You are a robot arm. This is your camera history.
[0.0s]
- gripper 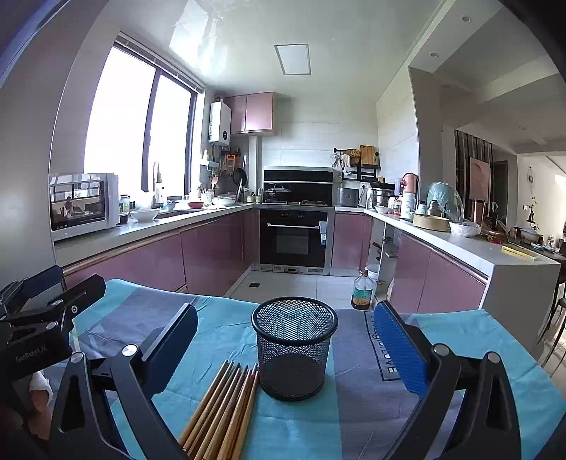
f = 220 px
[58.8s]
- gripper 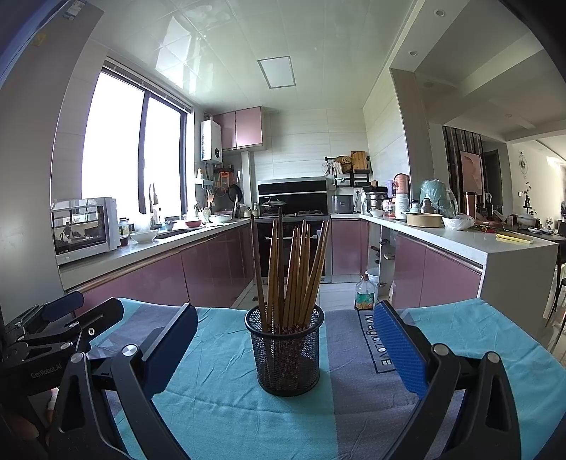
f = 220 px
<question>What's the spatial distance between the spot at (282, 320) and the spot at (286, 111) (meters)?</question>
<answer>~3.17 meters</answer>
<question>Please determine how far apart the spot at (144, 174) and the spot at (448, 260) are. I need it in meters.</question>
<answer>~2.24 meters</answer>
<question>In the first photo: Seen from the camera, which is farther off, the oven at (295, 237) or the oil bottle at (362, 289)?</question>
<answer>the oven</answer>
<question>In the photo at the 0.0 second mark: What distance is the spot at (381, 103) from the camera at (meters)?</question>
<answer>~2.21 meters</answer>
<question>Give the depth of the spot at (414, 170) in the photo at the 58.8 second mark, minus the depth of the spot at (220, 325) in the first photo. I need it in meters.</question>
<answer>1.17 meters</answer>
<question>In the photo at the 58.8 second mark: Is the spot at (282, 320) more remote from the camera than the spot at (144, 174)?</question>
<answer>nope</answer>
